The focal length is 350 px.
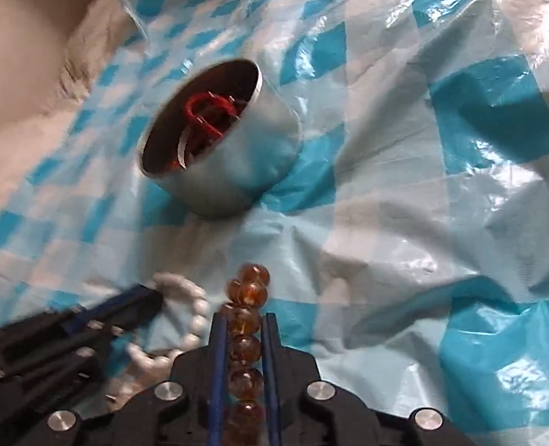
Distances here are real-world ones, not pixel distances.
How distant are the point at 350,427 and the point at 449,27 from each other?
19.1 centimetres

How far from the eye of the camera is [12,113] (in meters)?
0.67

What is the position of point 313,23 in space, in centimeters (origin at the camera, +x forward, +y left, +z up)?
(26.8, -3.8, 17.6)

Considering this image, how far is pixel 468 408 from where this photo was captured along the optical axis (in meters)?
0.08

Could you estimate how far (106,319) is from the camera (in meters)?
0.17

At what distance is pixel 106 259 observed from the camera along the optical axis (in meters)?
0.25

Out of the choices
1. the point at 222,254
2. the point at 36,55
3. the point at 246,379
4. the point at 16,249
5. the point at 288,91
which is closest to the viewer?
the point at 246,379

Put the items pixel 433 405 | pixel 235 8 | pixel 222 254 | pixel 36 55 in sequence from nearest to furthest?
pixel 433 405 < pixel 222 254 < pixel 235 8 < pixel 36 55

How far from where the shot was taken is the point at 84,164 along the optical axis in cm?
40.0

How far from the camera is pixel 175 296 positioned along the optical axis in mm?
192

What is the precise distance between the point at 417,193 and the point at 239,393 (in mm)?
107

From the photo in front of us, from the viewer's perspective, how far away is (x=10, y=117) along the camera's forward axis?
2.179 ft

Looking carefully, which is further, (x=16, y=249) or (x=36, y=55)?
(x=36, y=55)

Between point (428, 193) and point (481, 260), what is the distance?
0.123ft

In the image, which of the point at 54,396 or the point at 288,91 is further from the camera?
the point at 288,91

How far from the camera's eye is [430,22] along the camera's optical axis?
16.8 centimetres

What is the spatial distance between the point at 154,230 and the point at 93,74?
1.838 feet

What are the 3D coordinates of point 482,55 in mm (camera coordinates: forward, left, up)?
(133, -104, 82)

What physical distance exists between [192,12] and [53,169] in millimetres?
422

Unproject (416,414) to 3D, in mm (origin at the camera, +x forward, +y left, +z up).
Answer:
(68, -35, -45)

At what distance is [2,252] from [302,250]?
1.271 ft

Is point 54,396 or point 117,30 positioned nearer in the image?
point 54,396

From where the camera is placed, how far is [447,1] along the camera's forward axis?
0.17m
